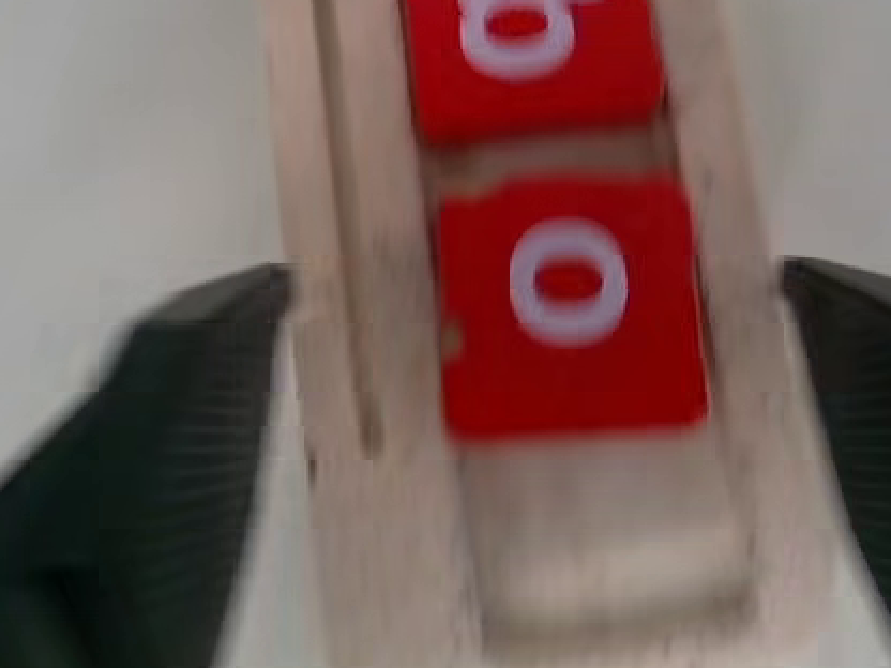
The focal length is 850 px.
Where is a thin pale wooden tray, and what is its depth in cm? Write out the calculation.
Location: (564, 579)
Edges: (282, 223), (749, 173)
Span in the image = √((749 - 282)² + (223 - 173)²) = 470 px
True span ≈ 6.1 cm
Depth = focal length · true span / span in the image = 850 · 6.1 / 470 = 11.0 cm
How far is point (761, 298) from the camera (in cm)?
10.8
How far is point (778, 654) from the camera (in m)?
0.100
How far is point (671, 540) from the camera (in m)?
0.103
